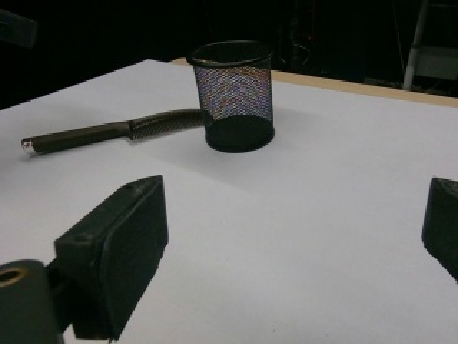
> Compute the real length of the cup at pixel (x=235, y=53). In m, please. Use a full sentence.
The length of the cup at pixel (x=235, y=53) is about 0.124 m.
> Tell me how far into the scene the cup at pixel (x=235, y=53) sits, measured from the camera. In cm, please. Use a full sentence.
The camera sees the cup at pixel (x=235, y=53) at a depth of 34.4 cm.
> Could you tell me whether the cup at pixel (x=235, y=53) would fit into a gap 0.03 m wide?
No
